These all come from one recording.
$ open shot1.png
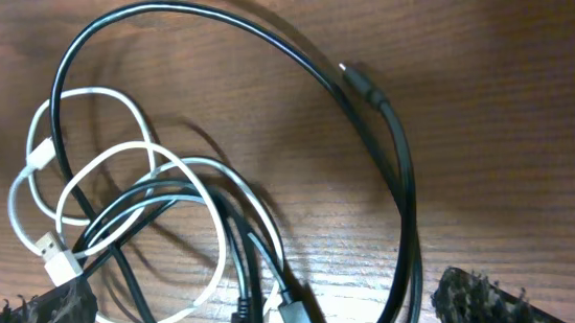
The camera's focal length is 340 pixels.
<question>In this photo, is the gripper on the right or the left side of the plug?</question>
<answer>right</answer>
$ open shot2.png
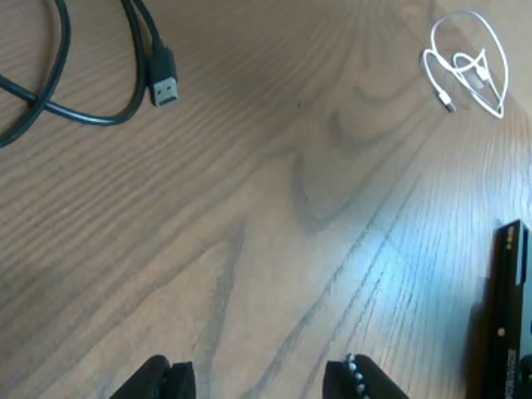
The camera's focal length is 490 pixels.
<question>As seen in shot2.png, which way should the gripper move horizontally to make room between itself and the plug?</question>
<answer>right</answer>
